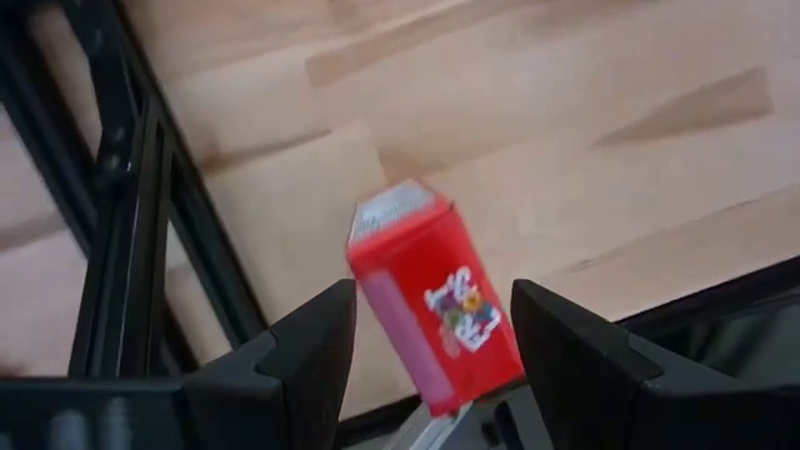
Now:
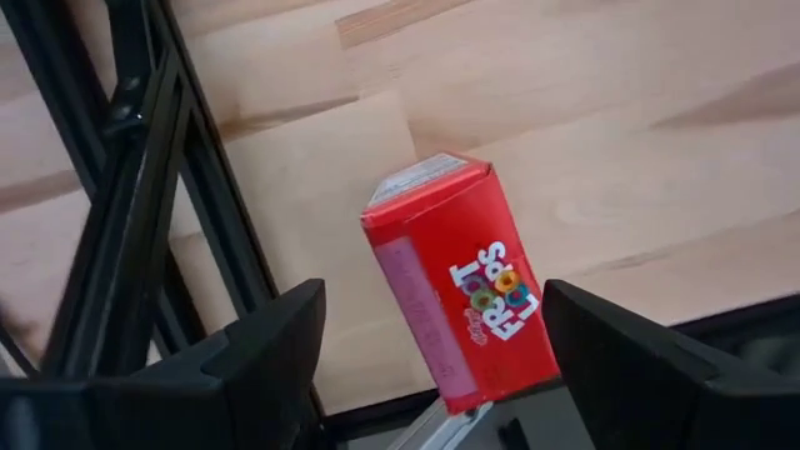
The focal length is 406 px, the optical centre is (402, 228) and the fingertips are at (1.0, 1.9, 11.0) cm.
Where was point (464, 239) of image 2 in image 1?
[434, 267]
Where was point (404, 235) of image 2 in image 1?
[383, 267]
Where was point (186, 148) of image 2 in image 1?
[173, 192]
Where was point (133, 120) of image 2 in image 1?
[122, 172]
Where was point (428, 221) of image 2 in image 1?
[403, 254]
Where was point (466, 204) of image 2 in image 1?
[434, 237]
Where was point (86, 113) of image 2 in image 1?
[71, 162]
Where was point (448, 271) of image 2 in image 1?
[423, 295]
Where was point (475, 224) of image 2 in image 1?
[443, 253]
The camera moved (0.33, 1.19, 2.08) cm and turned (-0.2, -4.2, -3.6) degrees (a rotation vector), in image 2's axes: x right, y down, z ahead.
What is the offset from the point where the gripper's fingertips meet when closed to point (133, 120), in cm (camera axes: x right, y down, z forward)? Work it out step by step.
Match in image 1: (122, 172)
Lens distortion: small
With the camera's turn undone = (122, 172) rotated by (0.2, 4.2, 3.6) degrees = (168, 157)
Disparity in y = 157 - 120 = 37 px
Pixels from centre = 157 - 228 = -71 px
Depth = (focal length * move down - pixels from centre * move ahead) / disparity = (406 * 1.19 - (-71) * 2.08) / 37 = (483.14 - (-147.68)) / 37 = 630.82 / 37 = 17.0 cm
Right of the camera ~ -11.4 cm
Down from the camera ~ -4.6 cm
Offset = (right, down, depth) - fingertips = (-11.4, -4.6, 17.0) - (1.0, 1.9, 11.0) = (-12.4, -6.5, 6.0) cm
Would the fingertips close on that exact spot? no
